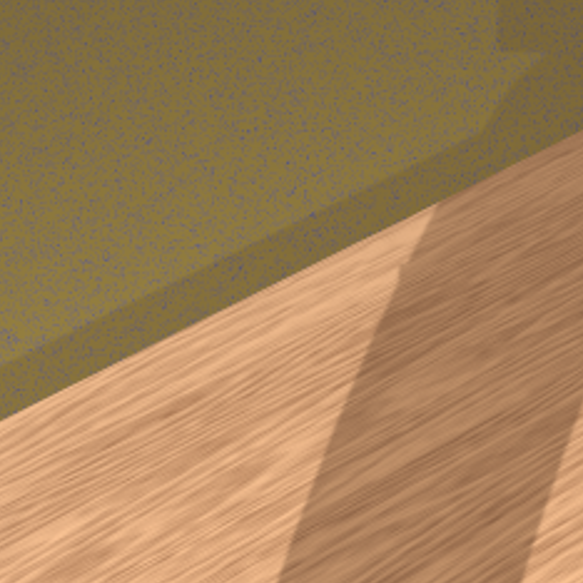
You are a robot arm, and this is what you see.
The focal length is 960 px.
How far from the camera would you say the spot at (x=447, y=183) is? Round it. ~175 cm
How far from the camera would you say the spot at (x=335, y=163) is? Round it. ~184 cm
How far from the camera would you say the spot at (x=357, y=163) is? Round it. ~183 cm
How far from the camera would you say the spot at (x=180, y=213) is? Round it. ~183 cm
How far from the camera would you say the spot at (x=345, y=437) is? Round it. ~50 cm
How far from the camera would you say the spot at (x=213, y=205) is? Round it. ~183 cm
